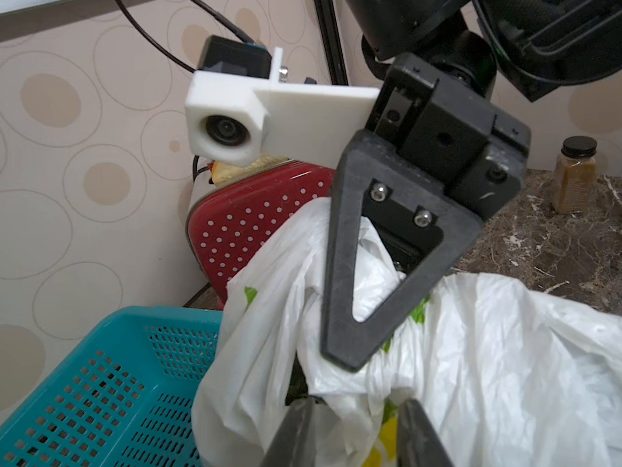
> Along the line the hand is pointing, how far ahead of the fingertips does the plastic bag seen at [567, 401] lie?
Roughly 0.2 in.
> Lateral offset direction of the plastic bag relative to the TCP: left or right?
From what I can see, right.
